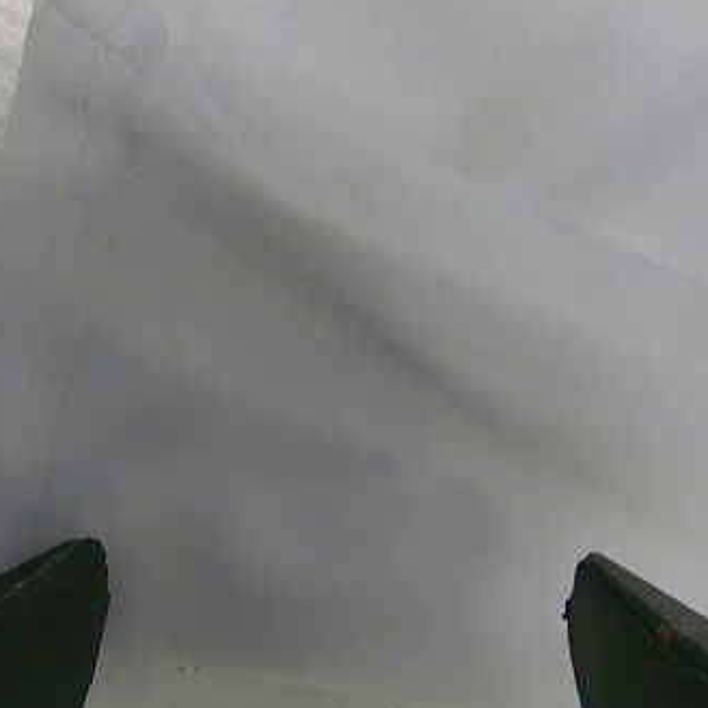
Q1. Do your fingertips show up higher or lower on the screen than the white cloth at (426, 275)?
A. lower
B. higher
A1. A.

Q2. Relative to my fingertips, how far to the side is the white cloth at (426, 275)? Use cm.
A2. 1.6 cm to the right

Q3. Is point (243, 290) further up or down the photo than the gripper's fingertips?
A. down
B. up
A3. B.

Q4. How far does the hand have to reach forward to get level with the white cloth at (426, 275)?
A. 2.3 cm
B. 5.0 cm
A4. B.

